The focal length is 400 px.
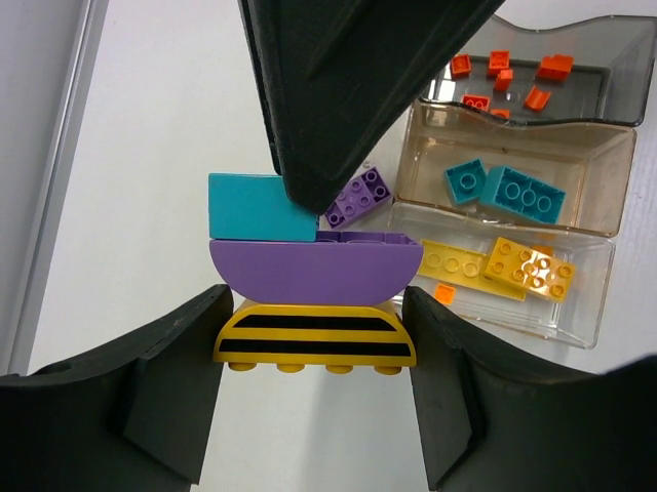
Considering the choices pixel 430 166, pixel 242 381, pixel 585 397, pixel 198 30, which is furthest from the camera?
pixel 198 30

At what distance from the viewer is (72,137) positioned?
0.46 metres

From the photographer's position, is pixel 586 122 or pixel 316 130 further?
pixel 586 122

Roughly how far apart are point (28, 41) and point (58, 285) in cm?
27.0

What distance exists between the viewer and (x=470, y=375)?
77 millimetres

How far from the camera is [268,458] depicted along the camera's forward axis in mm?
387

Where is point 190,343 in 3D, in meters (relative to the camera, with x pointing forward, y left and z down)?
(0.106, 0.037, 0.025)

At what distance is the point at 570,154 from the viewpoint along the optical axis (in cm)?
34.3

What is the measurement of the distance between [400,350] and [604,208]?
26.5cm

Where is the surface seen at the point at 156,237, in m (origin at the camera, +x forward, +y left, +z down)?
(0.425, 0.186, -0.015)

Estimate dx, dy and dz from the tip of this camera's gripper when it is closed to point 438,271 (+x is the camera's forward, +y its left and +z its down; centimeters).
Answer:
(20.3, -10.0, 0.1)

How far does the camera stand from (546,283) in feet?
1.03

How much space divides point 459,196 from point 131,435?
1.060 feet

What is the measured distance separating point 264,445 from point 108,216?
11.59 inches

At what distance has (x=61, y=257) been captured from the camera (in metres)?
0.45

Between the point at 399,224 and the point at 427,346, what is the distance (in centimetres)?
26.8

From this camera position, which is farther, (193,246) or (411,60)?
(193,246)

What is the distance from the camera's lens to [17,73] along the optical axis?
1.413ft

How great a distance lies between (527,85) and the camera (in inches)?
13.95

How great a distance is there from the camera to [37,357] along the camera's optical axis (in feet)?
1.47

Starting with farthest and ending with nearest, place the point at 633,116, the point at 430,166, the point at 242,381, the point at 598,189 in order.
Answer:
the point at 242,381
the point at 430,166
the point at 598,189
the point at 633,116

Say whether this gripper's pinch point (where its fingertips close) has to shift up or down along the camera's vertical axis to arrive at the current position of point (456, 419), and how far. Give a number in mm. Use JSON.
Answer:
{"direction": "down", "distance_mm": 20}

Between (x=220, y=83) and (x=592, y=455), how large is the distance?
447 mm

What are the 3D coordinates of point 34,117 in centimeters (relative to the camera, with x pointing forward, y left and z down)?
(45.4, 34.0, -15.4)

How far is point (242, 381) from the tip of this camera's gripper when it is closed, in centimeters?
28.4

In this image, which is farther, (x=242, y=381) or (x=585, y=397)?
(x=242, y=381)

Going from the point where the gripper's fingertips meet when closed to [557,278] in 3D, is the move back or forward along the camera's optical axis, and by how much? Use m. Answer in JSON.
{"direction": "forward", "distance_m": 0.164}
